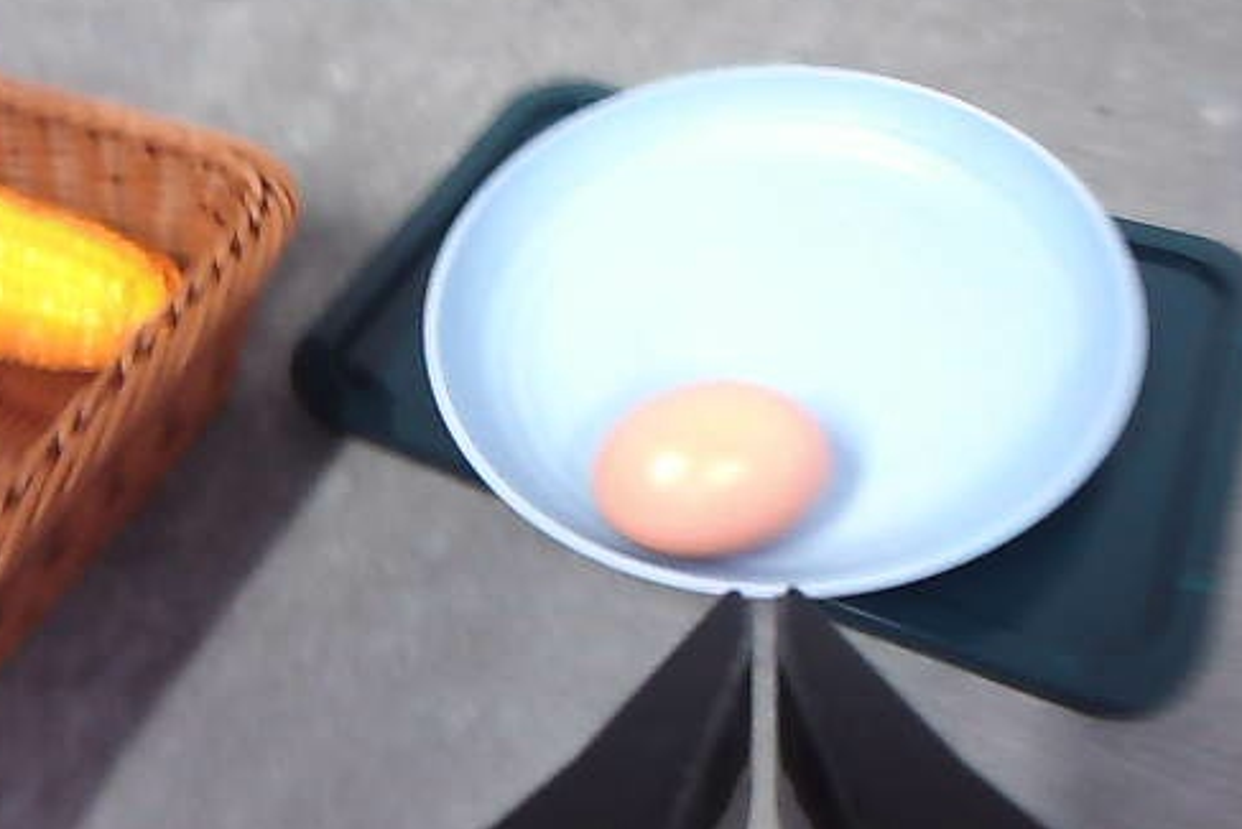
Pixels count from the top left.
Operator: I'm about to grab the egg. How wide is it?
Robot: Roughly 4.1 centimeters.
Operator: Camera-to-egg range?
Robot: Roughly 27.2 centimeters.
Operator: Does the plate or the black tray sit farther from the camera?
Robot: The plate.
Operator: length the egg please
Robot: Roughly 5.9 centimeters.
